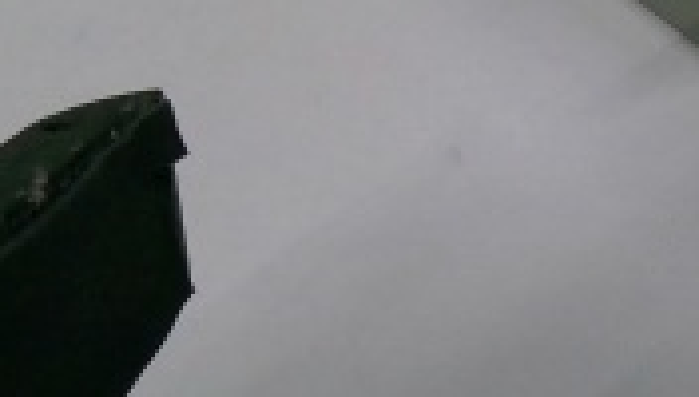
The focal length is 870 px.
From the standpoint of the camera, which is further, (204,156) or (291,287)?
(204,156)

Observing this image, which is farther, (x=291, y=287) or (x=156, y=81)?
(x=156, y=81)

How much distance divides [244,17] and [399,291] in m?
0.086

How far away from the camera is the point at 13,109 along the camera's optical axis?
21.5 cm

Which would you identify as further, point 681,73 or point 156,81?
point 156,81

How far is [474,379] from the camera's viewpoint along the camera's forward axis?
0.141m

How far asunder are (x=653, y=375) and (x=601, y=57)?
0.220 ft

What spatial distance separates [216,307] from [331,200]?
0.092 ft

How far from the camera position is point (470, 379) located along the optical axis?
141 mm

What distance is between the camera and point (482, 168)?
0.162 m

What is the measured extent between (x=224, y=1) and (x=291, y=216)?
0.068m

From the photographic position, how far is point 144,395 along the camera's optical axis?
0.161 meters

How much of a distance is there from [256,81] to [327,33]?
0.062 ft

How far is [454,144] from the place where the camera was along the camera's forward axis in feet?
0.550

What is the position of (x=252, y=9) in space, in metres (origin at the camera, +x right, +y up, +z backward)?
(-0.022, 0.045, -0.209)

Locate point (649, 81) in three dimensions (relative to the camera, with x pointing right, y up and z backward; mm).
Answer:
(58, 23, -160)

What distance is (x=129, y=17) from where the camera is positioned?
221 millimetres

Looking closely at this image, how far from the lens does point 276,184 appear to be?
0.177 meters

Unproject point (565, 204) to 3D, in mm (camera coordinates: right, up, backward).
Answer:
(39, -1, -152)

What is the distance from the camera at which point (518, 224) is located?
6.04 inches

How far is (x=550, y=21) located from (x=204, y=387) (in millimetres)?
97
